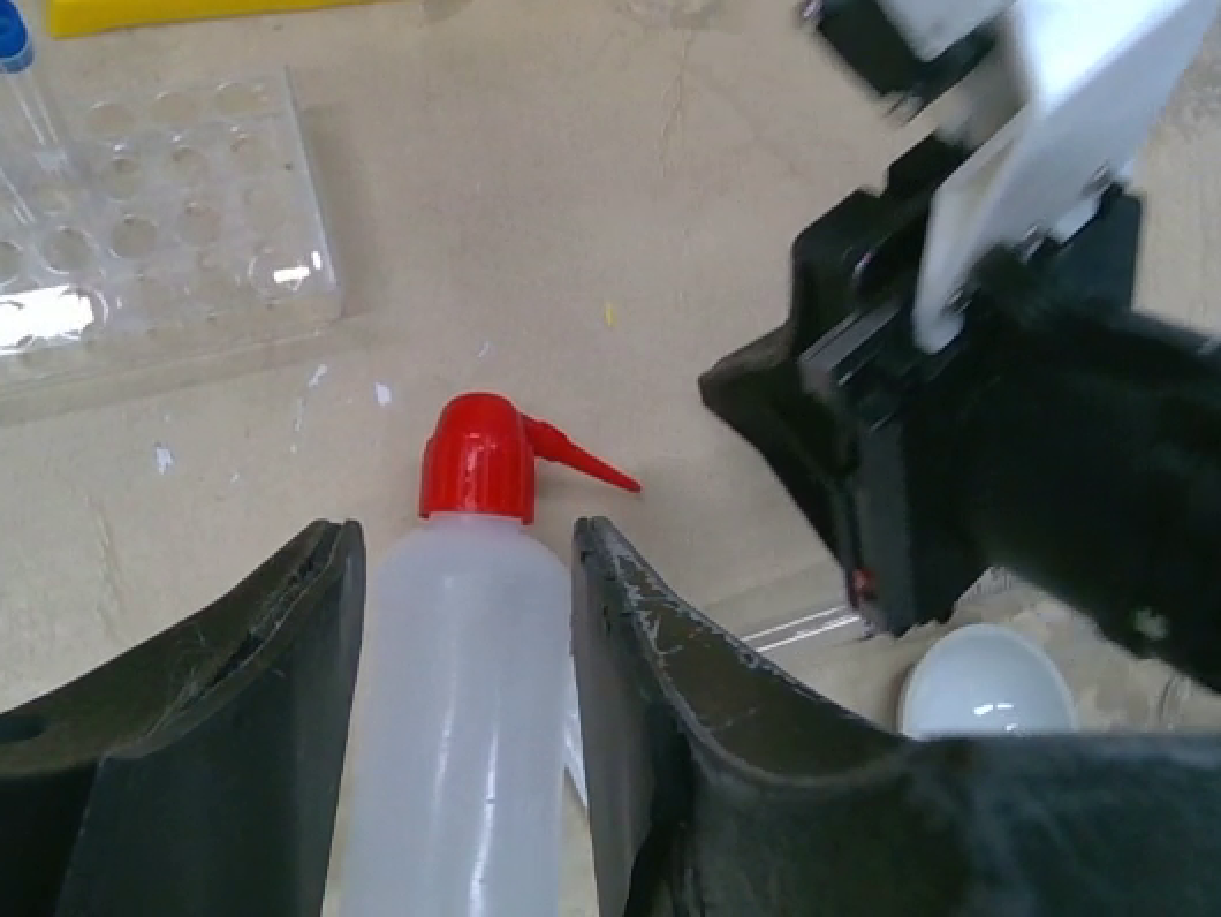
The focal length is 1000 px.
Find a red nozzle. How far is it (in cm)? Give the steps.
Pixel: (484, 445)
Endpoints: (528, 522), (533, 420)
Span in the image = √((533 − 528)² + (522 − 420)²) = 102 px
Real span ≈ 3.1 cm
Distance = focal length × real span ÷ span in the image = 1000 × 3.1 ÷ 102 = 30.4 cm
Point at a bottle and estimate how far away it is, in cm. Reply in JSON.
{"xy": [464, 685], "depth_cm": 25.9}
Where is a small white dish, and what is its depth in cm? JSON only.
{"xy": [987, 687], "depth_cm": 32.6}
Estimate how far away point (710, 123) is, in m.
0.374
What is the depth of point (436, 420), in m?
0.327
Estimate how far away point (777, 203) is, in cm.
37.2
